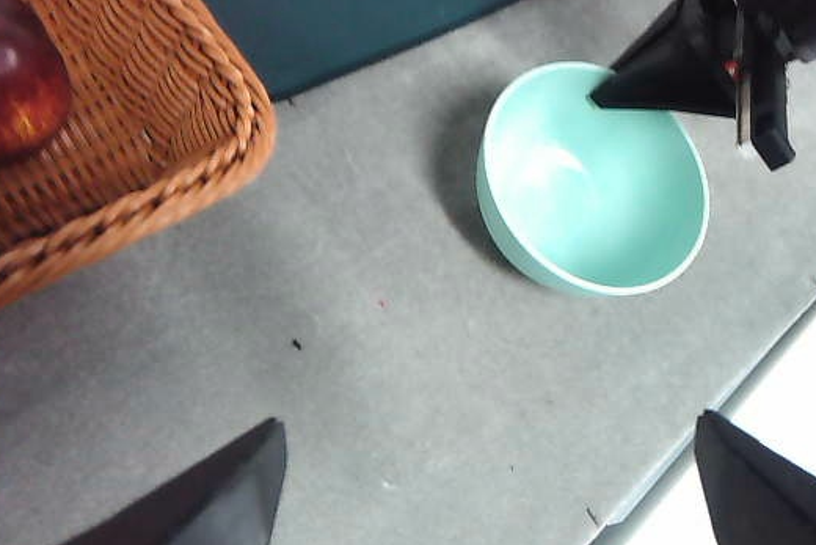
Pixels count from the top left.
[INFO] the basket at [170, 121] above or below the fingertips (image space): Above.
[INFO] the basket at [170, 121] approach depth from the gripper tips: 19.5 cm.
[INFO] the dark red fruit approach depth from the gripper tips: 14.5 cm.
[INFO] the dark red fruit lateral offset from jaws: 16.5 cm left.
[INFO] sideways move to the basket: 13.6 cm left.
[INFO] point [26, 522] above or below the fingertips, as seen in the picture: Below.
